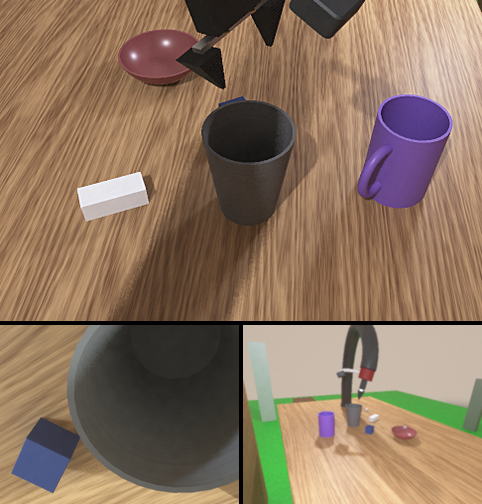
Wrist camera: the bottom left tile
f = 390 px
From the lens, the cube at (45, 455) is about 0.26 m away.
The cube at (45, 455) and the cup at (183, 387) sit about 0.10 m from each other.
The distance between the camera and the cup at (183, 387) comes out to 0.24 m.
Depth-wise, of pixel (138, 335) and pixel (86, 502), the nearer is pixel (138, 335).
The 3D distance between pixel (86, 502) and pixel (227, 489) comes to 0.11 m.
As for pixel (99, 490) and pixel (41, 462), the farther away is pixel (99, 490).
